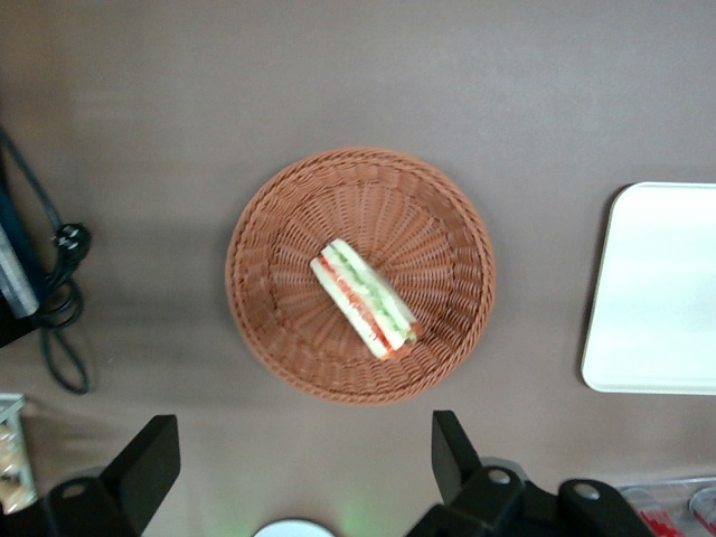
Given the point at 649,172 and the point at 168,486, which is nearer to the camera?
the point at 168,486

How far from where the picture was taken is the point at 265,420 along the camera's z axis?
0.590 metres

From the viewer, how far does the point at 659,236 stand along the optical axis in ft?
1.661

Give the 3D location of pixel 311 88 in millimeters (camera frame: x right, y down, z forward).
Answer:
(-54, -201, 470)

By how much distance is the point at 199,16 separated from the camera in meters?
0.453

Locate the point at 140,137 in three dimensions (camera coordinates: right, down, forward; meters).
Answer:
(-0.249, -0.155, 0.488)

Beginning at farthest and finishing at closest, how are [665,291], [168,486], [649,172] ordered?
[665,291] → [649,172] → [168,486]

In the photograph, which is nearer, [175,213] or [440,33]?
[440,33]

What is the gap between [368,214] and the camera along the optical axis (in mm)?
495

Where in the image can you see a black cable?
(56, 302)

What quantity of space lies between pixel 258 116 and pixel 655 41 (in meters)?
0.426

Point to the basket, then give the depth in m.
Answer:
(269, 324), 0.515 m

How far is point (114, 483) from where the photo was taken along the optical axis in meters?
0.110

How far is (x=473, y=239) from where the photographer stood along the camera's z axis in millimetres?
460

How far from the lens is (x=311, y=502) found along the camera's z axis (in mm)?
629

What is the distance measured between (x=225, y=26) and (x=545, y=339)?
20.45 inches

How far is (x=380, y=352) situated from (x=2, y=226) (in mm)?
434

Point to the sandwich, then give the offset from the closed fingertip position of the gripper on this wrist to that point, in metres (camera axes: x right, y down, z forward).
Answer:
[364,297], offset (0.015, -0.029, 0.276)

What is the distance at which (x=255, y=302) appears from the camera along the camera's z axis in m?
0.501

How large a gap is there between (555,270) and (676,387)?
235 mm
